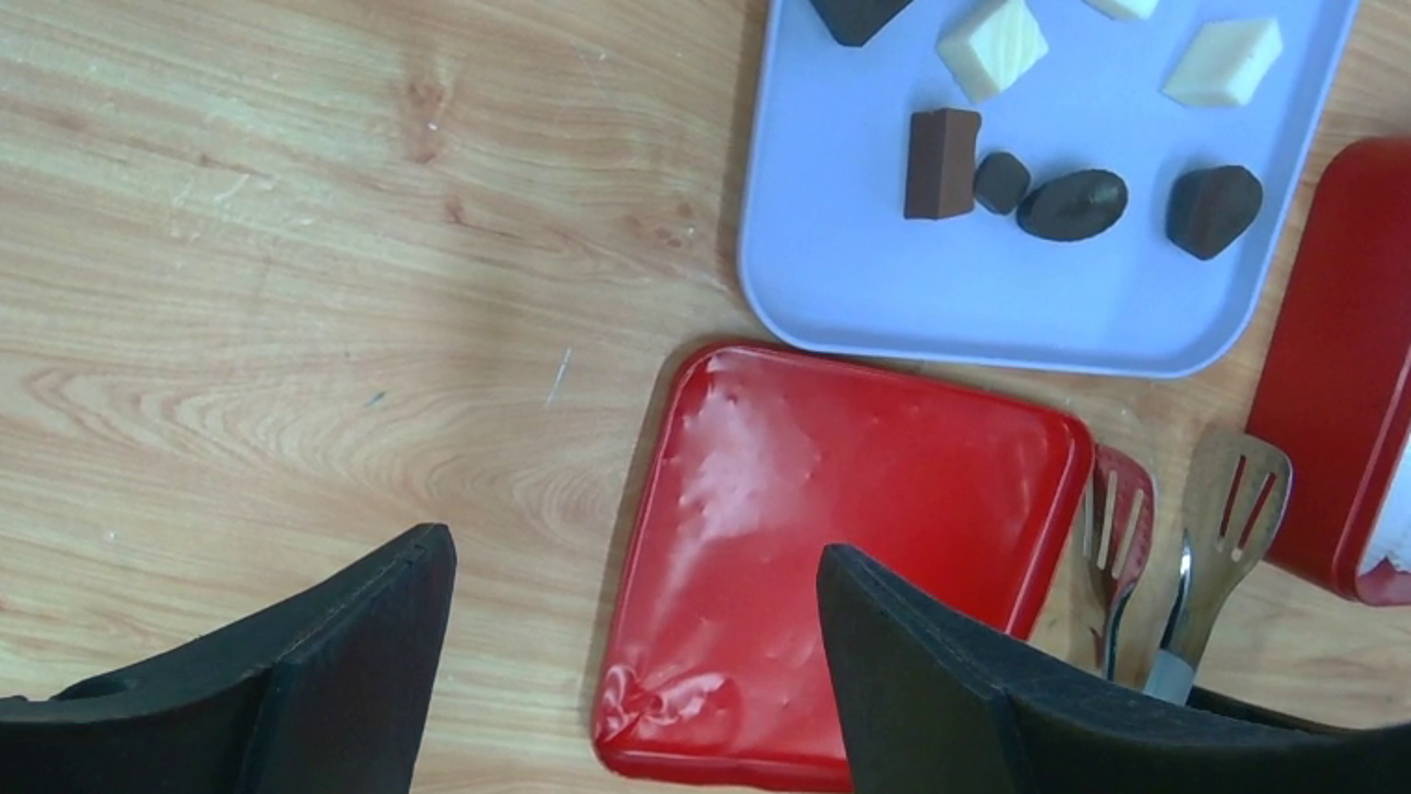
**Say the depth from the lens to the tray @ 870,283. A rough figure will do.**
30 centimeters.

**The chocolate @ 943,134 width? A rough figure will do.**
2 centimeters.

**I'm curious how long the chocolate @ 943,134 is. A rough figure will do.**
4 centimeters.

